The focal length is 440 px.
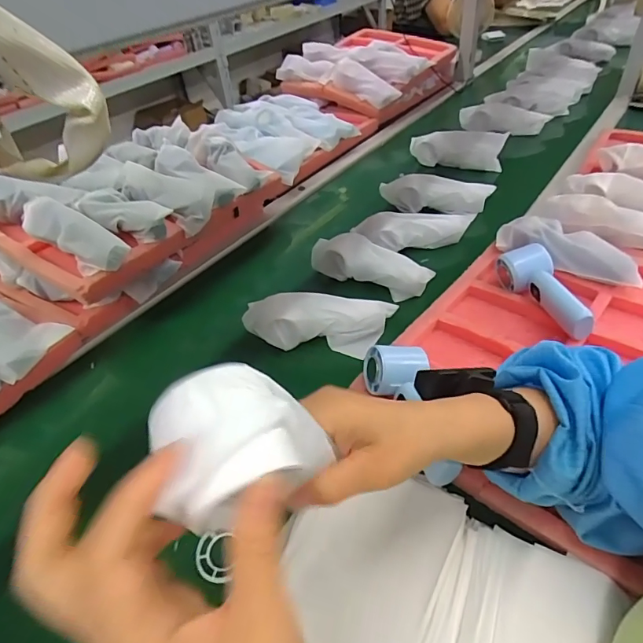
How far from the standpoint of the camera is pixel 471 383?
1.171 feet

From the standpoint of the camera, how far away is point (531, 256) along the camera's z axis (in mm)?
575

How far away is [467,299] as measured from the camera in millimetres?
596

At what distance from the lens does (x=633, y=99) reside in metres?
1.068

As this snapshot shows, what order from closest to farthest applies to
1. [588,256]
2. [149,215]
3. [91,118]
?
1. [91,118]
2. [588,256]
3. [149,215]

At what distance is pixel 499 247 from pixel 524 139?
53.8 cm

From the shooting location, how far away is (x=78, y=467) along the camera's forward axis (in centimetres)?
18.4

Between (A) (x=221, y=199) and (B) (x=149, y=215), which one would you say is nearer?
(B) (x=149, y=215)

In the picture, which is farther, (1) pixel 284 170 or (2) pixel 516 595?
(1) pixel 284 170

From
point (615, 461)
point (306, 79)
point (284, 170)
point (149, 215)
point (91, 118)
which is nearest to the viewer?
point (91, 118)

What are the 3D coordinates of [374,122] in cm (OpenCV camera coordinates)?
(13.2, -49.8, 109.8)

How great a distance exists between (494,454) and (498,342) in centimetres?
22.9

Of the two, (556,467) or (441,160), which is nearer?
(556,467)

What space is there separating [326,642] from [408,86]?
3.925 feet

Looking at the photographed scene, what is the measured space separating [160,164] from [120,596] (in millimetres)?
731

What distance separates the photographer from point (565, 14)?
1943 mm

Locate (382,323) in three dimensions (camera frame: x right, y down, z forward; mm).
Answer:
(82, 3, 592)

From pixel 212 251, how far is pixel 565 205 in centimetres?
58.1

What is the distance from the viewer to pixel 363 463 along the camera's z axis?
0.855 feet

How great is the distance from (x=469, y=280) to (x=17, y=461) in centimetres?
65.4

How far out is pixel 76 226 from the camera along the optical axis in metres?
0.604

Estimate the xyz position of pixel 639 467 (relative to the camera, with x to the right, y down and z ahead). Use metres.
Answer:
(0.211, 0.097, 0.292)

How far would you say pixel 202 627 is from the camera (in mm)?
158
